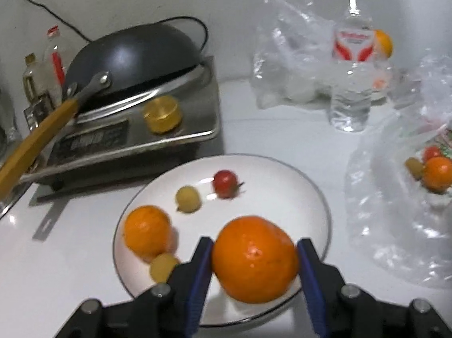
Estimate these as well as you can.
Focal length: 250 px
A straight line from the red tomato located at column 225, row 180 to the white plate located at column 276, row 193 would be 1.9in long.
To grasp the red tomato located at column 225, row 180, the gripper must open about 1.0in.
